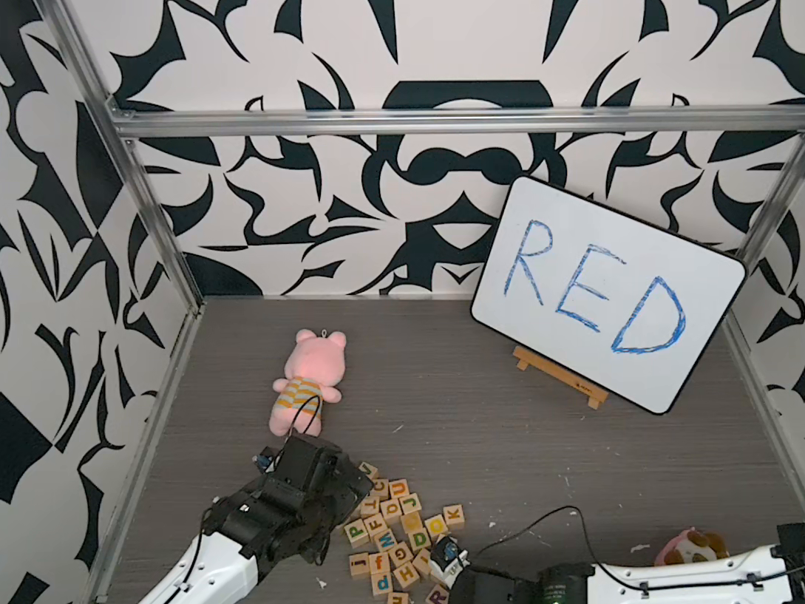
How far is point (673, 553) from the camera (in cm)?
83.6
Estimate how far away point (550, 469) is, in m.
0.976
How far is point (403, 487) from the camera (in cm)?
92.2
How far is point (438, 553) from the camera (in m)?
0.712
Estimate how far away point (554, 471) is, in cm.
97.1
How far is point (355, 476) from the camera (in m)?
0.753
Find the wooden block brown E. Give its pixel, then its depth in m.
(397, 603), 0.810 m
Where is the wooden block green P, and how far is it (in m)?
(356, 532), 0.874 m
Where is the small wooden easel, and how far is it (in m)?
(596, 394), 1.019 m
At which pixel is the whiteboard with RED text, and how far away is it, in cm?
(632, 307), 95.1 cm
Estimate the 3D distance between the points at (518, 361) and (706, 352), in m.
0.336
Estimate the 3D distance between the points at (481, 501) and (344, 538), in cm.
23.2
